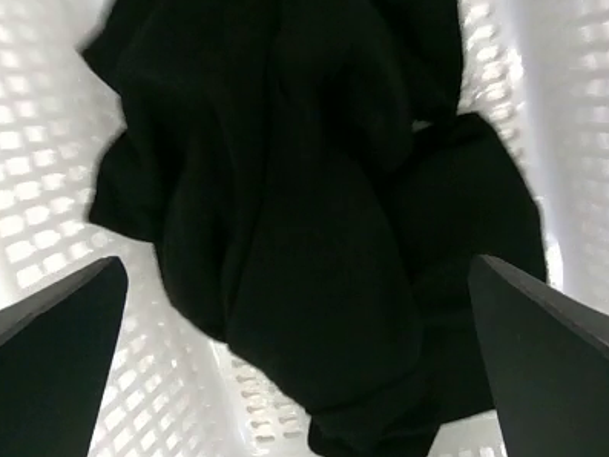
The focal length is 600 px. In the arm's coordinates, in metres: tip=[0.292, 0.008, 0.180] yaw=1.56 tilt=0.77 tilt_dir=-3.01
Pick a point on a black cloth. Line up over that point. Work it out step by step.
Black cloth: pixel (284, 181)
Where the gripper would land: (328, 222)
Offset right in the image ≈ -0.016 m
Offset up in the image ≈ 0.017 m
Image right, in the arm's axes = (cos(yaw), sin(yaw)) = (cos(1.56), sin(1.56)) = (0.011, 1.000)
Image up, in the arm's axes = (-sin(yaw), cos(yaw)) = (-1.000, 0.011)
Move = offset right × image right + offset up × image up = -0.016 × (0.011, 1.000) + 0.017 × (-1.000, 0.011) = (-0.017, -0.016) m
Goal = tip + move = (0.292, 0.008) + (-0.017, -0.016) = (0.275, -0.008) m
Length of the move = √((-0.017)² + (-0.016)²) = 0.023 m
Lined up before moving (within 0.02 m)? 0.023 ≥ 0.02, so no
